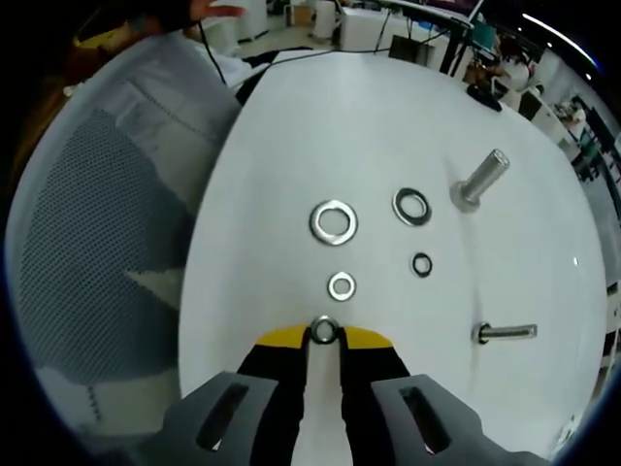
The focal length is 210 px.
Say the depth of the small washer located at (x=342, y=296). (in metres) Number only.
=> 0.130
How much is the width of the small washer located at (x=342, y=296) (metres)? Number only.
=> 0.019
